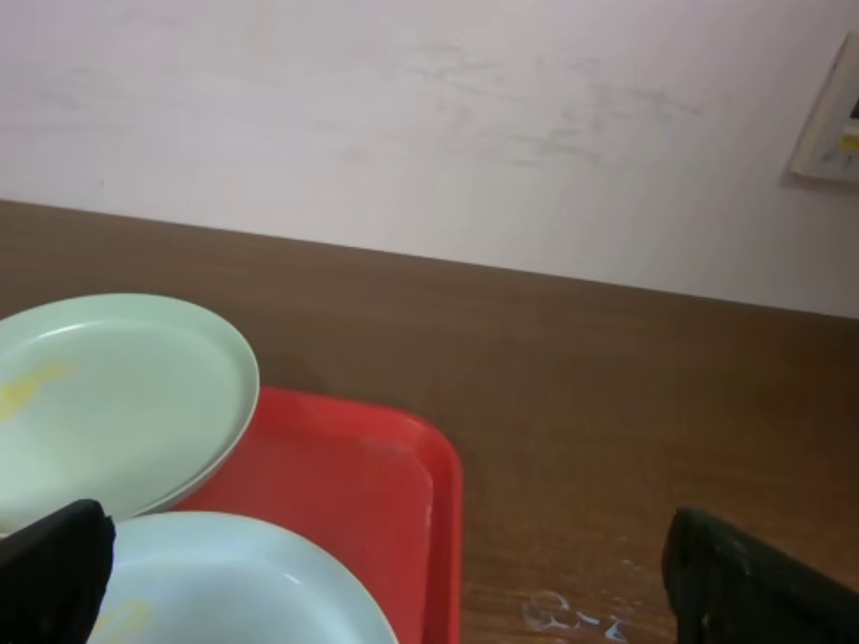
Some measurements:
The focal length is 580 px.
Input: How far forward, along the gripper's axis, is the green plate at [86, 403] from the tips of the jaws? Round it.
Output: 9 inches
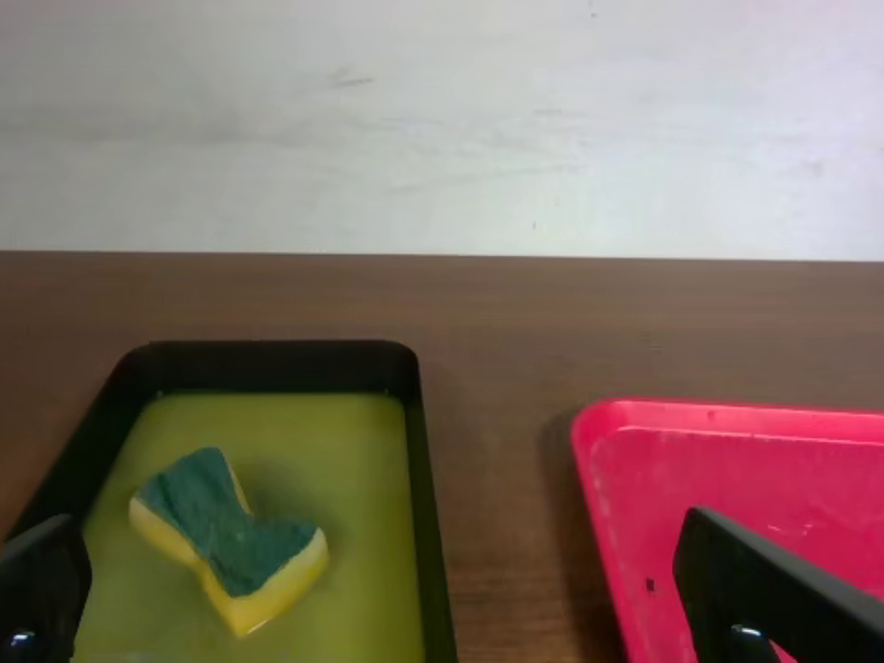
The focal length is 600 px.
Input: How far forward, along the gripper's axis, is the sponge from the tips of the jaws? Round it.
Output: 5 inches
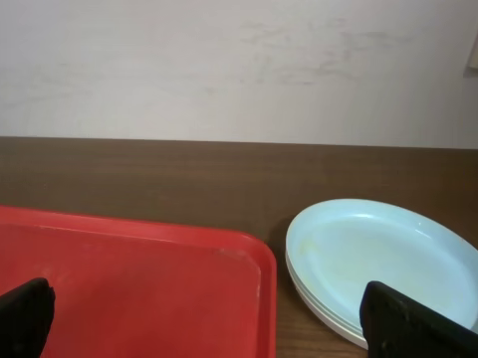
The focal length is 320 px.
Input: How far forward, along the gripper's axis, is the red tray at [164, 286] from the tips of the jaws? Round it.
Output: 7 inches
